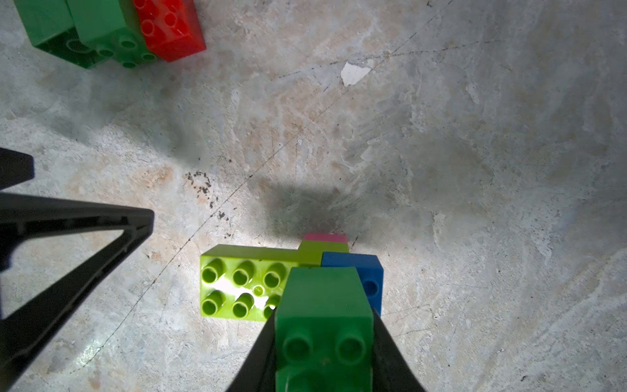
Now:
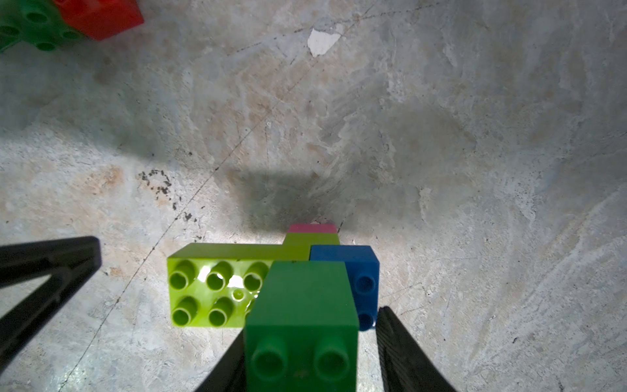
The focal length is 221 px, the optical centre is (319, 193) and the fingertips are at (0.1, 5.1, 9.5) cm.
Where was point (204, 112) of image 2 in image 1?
[245, 126]
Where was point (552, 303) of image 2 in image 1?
[566, 346]
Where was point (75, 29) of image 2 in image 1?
[153, 53]
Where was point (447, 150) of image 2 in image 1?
[464, 180]
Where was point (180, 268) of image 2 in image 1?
[211, 265]
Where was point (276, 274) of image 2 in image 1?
[301, 274]
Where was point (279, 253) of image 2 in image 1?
[296, 256]
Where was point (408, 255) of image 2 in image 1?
[418, 276]
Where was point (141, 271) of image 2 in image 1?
[177, 258]
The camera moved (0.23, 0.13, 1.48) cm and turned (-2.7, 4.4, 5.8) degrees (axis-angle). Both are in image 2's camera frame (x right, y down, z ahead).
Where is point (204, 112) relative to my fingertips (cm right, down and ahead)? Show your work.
In image 1: (245, 126)
Lens distortion: small, but non-square pixels can throw off triangulation
Depth ≈ 14.2 cm
Right of the camera ≈ -7.4 cm
Down from the camera ≈ -4.9 cm
From the fingertips = (right, down, depth) − fingertips = (-7.4, -4.9, 14.2) − (0.1, 5.1, 9.5) = (-7.5, -10.0, 4.7) cm
Between the fingers? no
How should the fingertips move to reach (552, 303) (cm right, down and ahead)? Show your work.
In image 1: (566, 346)
Lens distortion: small
Corrected for the turn = (566, 346) rotated by (2.7, -4.4, -5.8) degrees = (537, 298)
Parallax in x = 537 − 552 = -15 px
Pixels from centre = 537 − 319 = 218 px
Depth = (focal length × move right − pixels from centre × move ahead) / parallax = (221 × 0.23 − 218 × 1.48) / (-15) = (50.83 − 322.64) / (-15) = -271.81 / (-15) = 18.1 cm
Right of the camera ≈ 19.2 cm
Down from the camera ≈ 8.5 cm
From the fingertips = (right, down, depth) − fingertips = (19.2, 8.5, 18.1) − (0.1, 5.1, 9.5) = (19.1, 3.4, 8.6) cm
Between the fingers? no
